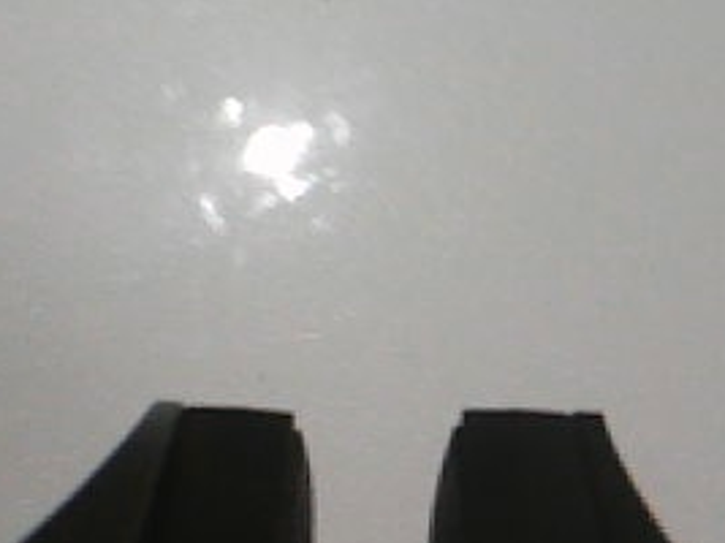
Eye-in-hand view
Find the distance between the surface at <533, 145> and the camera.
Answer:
0.473 m
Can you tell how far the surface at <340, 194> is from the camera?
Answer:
0.481 m
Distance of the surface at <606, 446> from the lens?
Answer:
0.109 m
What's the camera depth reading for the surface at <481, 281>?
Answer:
0.461 m
